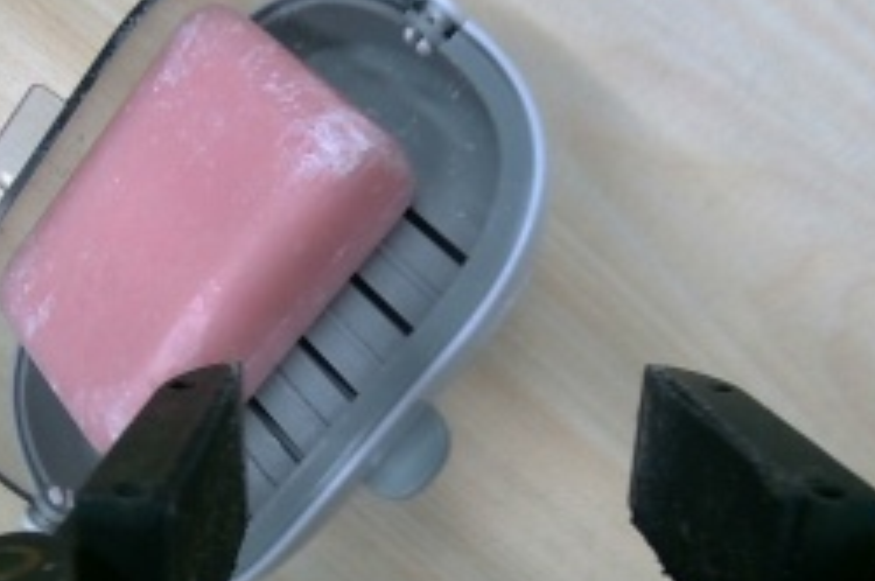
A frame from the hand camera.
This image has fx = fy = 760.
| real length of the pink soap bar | 8.2 centimetres |
